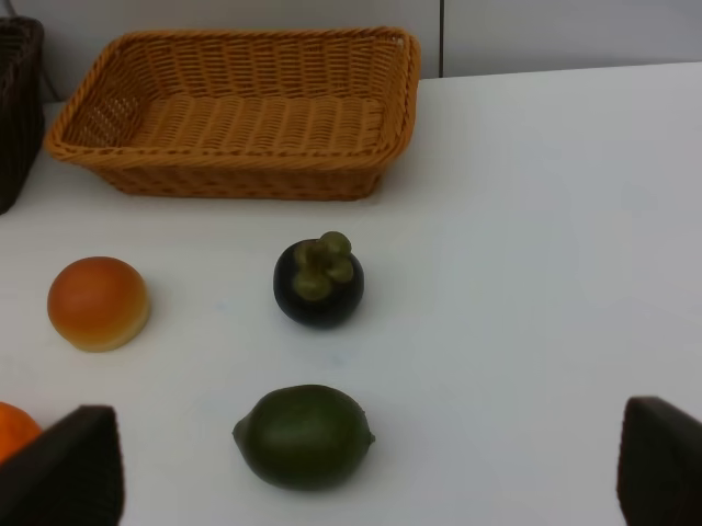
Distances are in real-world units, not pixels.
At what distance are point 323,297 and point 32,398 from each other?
8.12 inches

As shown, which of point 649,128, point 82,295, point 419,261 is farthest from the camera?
point 649,128

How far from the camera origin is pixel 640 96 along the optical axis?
63.0 centimetres

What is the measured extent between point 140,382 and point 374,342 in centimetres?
16.0

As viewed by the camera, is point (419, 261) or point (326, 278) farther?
point (419, 261)

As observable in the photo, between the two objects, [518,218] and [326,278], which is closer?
[326,278]

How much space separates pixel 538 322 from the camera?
46.1 cm

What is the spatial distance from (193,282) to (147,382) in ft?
0.296

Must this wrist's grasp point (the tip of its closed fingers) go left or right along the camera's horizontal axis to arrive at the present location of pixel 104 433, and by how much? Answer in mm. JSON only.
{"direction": "left", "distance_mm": 44}

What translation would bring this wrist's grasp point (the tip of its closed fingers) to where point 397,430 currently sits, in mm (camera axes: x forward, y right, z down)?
(294, 25, 73)

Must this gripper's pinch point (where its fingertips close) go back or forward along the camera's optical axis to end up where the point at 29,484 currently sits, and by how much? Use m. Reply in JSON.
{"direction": "back", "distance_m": 0.030}

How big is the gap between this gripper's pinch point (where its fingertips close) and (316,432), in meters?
0.250

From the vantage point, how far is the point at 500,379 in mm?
433

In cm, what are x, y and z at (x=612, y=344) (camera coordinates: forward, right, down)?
(44.5, 17.1, 5.3)

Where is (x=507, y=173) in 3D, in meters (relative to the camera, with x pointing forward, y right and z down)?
(0.570, 0.131, -0.077)

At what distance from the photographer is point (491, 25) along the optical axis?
667 mm

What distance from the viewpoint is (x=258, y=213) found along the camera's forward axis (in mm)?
560

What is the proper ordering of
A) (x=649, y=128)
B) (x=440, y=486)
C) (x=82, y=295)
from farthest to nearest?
1. (x=649, y=128)
2. (x=82, y=295)
3. (x=440, y=486)

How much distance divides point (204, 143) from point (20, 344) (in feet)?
0.814

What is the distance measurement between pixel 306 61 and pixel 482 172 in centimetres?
21.0

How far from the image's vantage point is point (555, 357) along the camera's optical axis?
441mm

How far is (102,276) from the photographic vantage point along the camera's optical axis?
1.488ft

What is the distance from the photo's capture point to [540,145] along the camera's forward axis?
0.593 metres

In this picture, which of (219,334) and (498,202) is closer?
(219,334)

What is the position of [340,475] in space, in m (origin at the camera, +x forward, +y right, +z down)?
(0.369, -0.007, 0.116)

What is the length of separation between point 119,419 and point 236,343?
89 millimetres

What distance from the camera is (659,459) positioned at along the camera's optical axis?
105 mm
